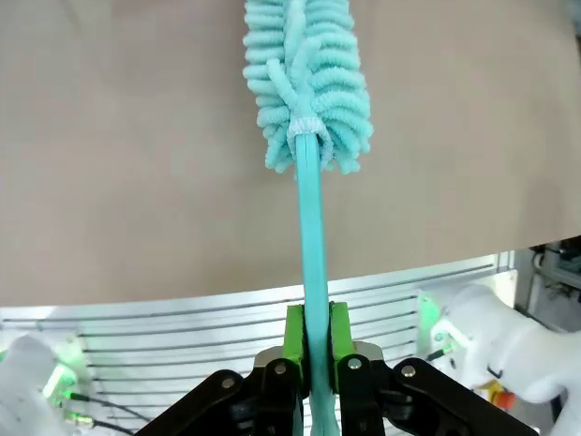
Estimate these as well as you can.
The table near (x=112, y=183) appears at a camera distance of 32.2 centimeters.
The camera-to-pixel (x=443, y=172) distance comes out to 38.0 centimeters.
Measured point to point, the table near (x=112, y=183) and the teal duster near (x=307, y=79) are 26.8 centimeters apart.
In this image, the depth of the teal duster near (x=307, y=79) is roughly 13.7 centimeters.
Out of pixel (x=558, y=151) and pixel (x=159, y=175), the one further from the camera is pixel (x=558, y=151).
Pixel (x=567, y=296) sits 155.6 centimeters from the camera.
